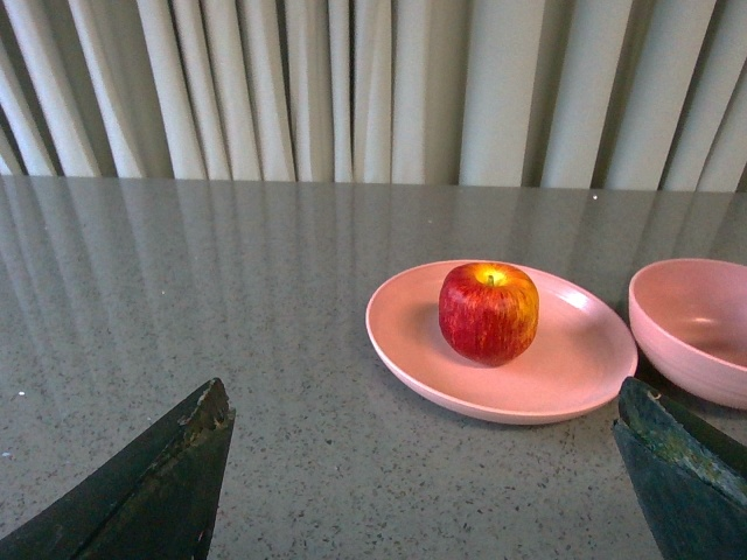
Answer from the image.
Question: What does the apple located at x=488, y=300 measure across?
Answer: 6.7 cm

